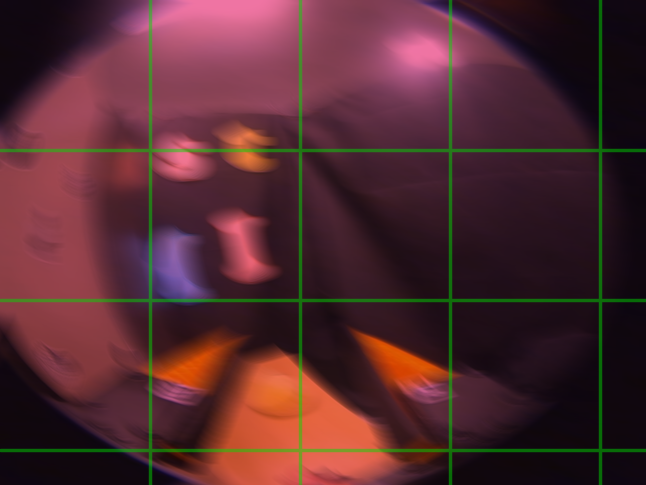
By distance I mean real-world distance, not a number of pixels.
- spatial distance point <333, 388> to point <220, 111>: 165.2 centimetres
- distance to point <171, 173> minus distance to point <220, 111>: -12.5 centimetres
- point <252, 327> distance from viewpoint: 79.8 centimetres
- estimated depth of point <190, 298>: 67.6 centimetres
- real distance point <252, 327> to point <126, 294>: 62.8 centimetres
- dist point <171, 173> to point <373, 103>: 89.9 centimetres
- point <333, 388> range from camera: 83.3 centimetres
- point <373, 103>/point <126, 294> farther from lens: point <373, 103>
